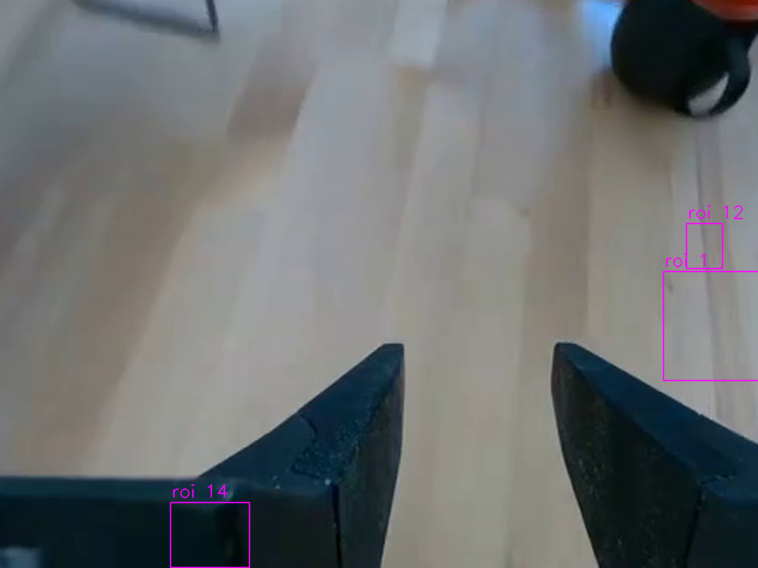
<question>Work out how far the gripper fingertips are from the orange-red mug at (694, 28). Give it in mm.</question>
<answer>416</answer>
